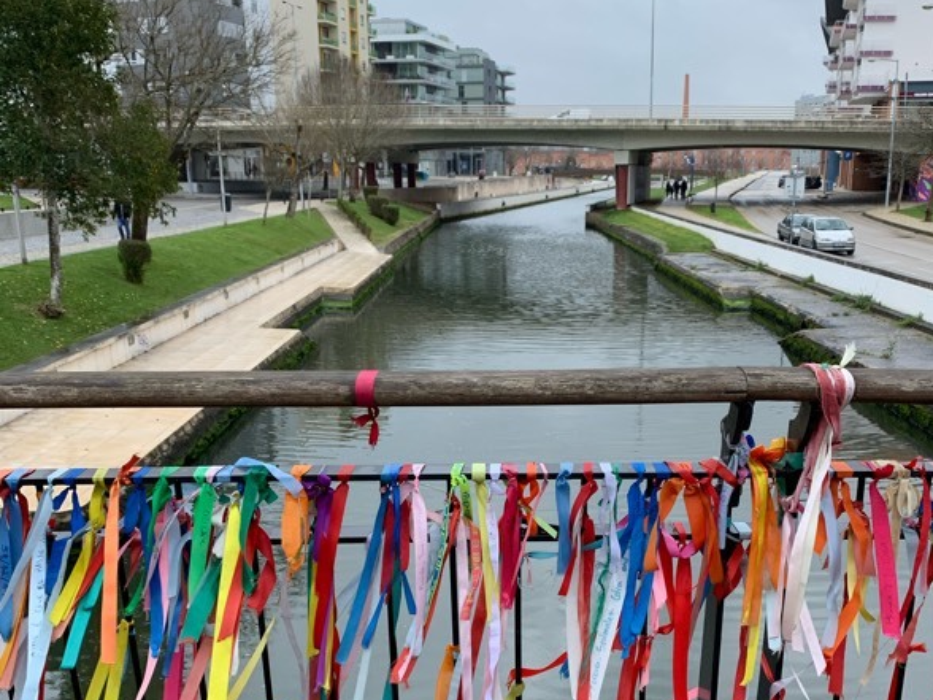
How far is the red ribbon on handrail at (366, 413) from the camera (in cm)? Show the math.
Opposite edges: (367, 369), (370, 445)
Physical size: about 15.6 cm
Size in the image = sqrt((370 - 367)^2 + (445 - 369)^2) = 76 px
Focal length: about 1030 px
Distance = focal length * physical size / size in the image = 1030 * 15.6 / 76 = 211.4 cm
